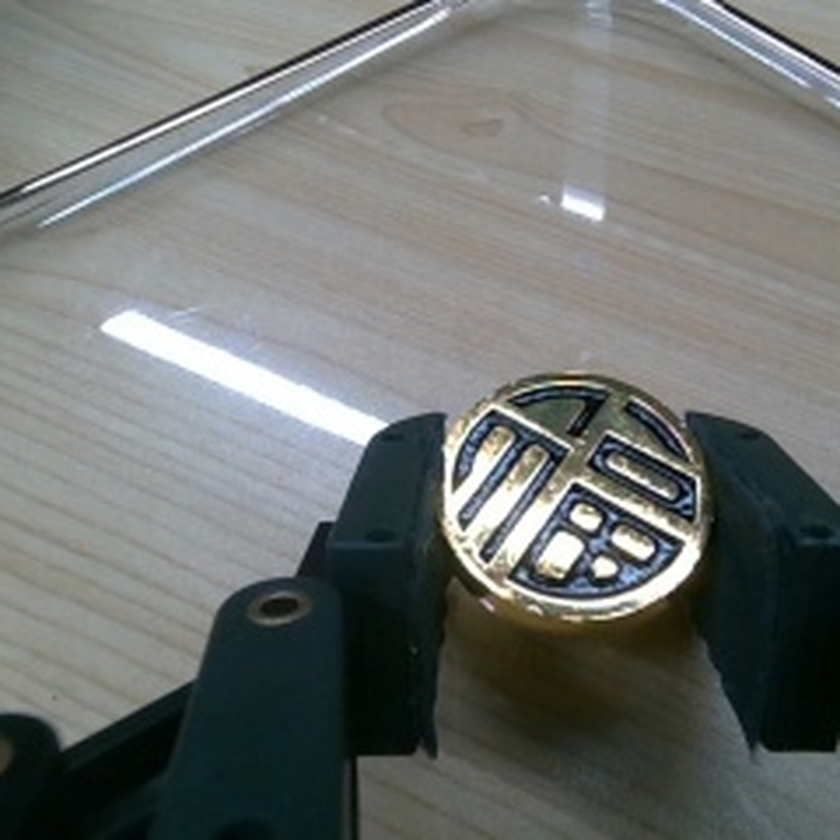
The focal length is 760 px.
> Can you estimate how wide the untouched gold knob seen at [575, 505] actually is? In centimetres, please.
2.8cm
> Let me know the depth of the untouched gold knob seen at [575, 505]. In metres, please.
0.079m
